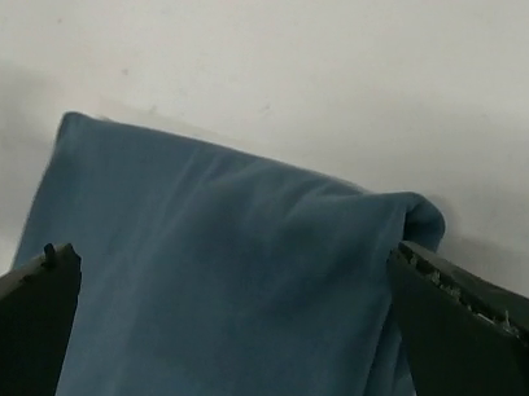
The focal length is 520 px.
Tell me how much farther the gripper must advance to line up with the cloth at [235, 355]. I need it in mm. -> 13 millimetres
